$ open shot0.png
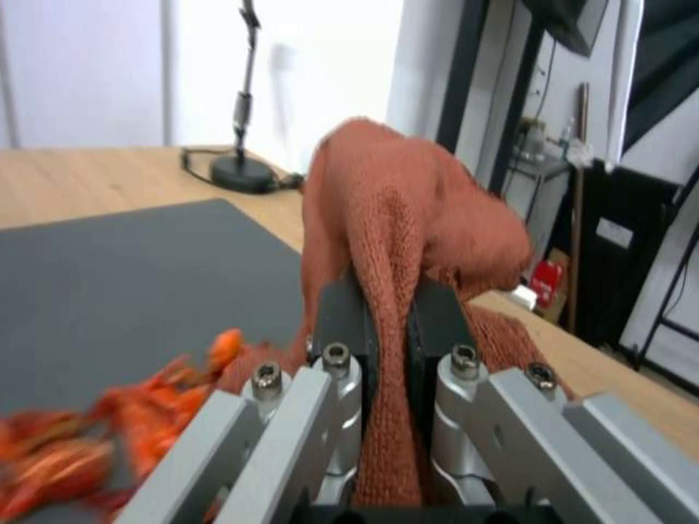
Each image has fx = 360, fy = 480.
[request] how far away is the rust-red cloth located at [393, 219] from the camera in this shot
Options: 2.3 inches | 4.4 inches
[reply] 4.4 inches
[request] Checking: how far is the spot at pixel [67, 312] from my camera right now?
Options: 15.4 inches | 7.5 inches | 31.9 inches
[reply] 15.4 inches
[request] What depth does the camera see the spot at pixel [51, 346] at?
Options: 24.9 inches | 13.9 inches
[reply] 13.9 inches
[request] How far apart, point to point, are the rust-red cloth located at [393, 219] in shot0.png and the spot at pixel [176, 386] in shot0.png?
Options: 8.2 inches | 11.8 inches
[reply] 11.8 inches
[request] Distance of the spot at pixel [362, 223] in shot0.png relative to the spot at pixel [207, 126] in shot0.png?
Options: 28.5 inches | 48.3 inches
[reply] 48.3 inches
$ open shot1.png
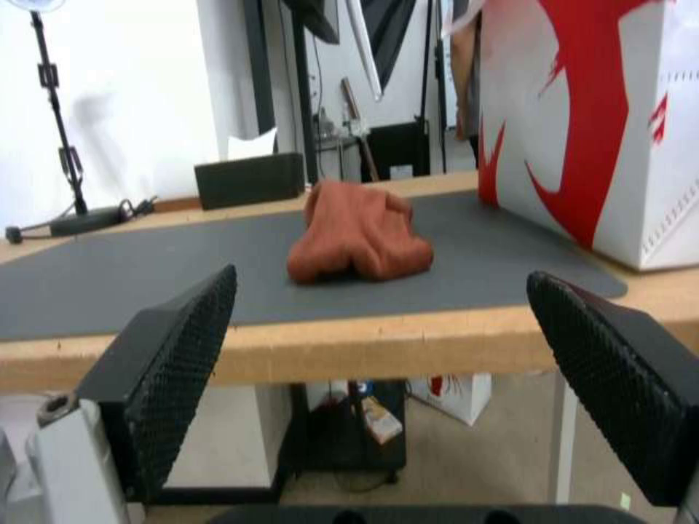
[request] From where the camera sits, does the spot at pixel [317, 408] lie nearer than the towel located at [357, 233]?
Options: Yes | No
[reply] No
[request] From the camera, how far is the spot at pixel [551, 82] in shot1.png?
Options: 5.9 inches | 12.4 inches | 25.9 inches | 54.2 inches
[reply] 12.4 inches
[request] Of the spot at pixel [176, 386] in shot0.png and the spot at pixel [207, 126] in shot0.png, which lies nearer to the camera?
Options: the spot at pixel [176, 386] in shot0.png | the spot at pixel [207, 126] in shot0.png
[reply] the spot at pixel [176, 386] in shot0.png
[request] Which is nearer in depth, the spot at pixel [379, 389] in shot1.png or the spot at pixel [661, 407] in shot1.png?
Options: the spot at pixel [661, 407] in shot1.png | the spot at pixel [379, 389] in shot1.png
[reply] the spot at pixel [661, 407] in shot1.png
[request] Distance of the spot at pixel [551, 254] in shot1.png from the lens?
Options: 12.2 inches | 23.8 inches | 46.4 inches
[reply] 12.2 inches
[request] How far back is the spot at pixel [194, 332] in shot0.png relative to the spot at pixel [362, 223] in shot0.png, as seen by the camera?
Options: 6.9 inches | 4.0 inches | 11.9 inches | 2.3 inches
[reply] 11.9 inches
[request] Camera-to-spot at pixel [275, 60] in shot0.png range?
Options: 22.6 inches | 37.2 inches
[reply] 37.2 inches
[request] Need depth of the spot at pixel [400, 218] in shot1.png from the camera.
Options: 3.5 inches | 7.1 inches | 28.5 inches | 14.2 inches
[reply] 14.2 inches
